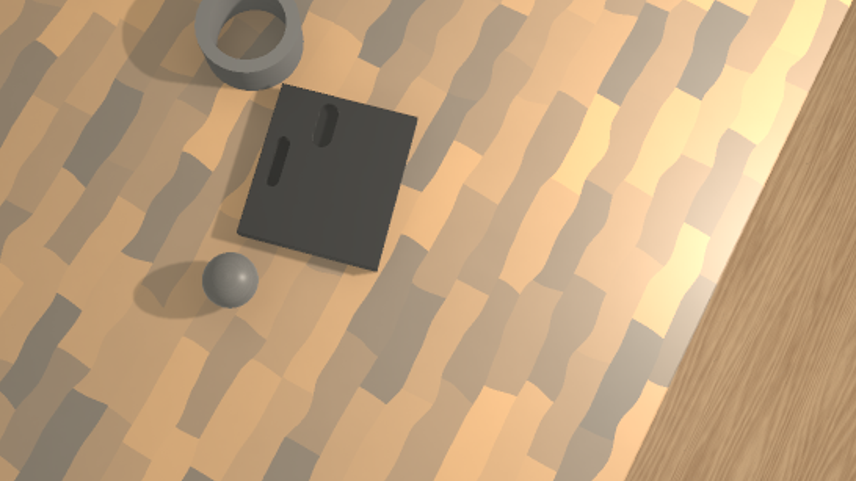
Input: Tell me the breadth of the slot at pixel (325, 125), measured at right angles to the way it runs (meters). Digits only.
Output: 0.020
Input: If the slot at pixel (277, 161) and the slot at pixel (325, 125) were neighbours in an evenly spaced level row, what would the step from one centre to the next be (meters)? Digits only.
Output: 0.059
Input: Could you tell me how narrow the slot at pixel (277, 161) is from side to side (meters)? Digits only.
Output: 0.013
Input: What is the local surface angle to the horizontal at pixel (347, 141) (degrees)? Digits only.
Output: 0
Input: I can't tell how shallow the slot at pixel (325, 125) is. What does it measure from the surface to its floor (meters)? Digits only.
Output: 0.009
